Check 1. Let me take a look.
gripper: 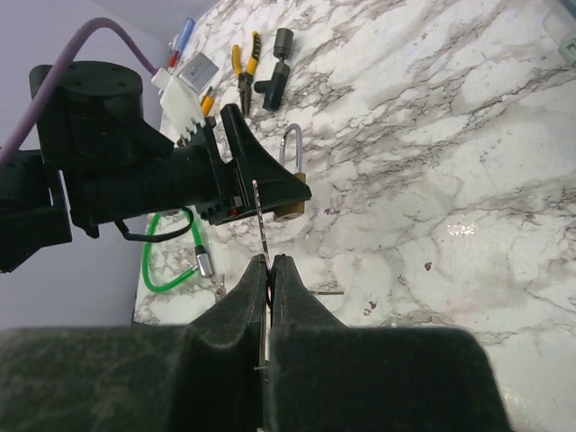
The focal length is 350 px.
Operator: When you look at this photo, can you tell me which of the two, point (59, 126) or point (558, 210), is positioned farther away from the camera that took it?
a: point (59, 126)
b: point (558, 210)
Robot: b
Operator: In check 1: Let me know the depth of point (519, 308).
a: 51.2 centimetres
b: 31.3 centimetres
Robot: b
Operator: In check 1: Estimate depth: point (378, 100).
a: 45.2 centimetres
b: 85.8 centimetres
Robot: a
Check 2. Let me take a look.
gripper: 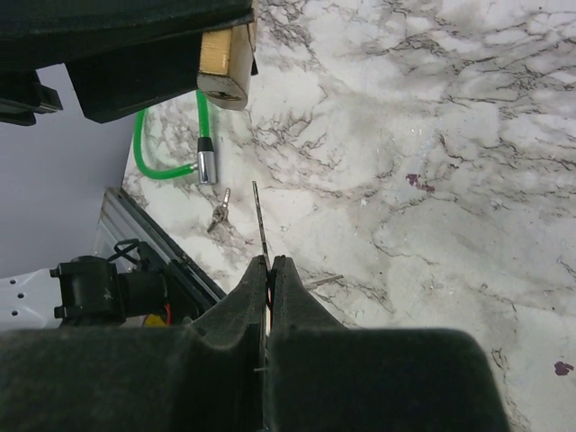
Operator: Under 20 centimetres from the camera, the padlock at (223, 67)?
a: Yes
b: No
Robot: a
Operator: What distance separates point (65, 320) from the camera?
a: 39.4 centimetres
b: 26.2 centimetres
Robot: a
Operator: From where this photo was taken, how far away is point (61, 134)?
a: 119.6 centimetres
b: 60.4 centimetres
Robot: b
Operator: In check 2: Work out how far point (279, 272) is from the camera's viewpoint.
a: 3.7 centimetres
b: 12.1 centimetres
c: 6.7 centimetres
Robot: b
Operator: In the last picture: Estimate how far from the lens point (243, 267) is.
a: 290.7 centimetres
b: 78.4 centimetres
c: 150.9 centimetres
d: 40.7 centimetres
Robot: d
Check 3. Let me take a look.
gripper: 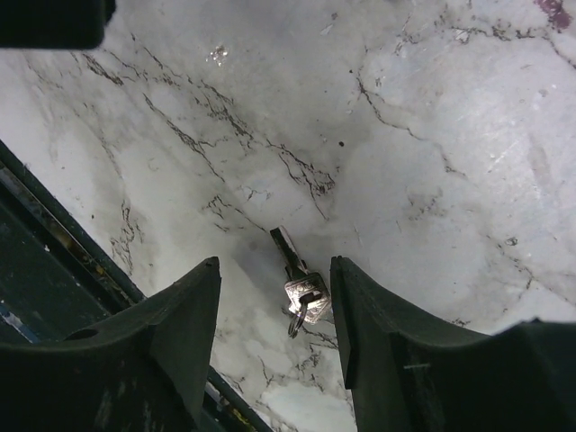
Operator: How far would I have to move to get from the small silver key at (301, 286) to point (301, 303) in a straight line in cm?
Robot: 0.9 centimetres.
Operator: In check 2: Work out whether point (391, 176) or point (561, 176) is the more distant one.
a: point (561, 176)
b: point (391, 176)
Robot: b
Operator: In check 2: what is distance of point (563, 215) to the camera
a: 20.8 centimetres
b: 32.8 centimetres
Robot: a
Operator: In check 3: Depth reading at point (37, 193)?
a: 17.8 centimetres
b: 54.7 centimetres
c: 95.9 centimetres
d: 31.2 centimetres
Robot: a
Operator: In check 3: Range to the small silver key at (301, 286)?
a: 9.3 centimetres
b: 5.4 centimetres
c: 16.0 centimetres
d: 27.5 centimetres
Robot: c
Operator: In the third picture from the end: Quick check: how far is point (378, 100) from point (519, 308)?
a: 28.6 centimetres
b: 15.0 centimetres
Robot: a
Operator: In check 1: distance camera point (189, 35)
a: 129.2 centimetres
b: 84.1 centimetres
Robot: b
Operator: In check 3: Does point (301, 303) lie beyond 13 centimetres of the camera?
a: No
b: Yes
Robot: b
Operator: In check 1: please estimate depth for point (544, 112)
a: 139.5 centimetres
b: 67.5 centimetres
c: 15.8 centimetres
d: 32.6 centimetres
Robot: d
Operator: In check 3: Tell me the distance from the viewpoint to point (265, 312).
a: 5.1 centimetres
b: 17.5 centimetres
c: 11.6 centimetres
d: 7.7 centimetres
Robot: b
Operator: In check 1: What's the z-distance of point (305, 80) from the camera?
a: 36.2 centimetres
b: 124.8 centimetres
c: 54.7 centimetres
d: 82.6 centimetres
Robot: c
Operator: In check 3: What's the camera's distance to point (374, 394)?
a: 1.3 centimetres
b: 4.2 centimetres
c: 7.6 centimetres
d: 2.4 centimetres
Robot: c
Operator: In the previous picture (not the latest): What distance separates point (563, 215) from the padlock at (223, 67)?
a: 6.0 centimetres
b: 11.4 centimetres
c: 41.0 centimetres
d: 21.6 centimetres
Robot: d
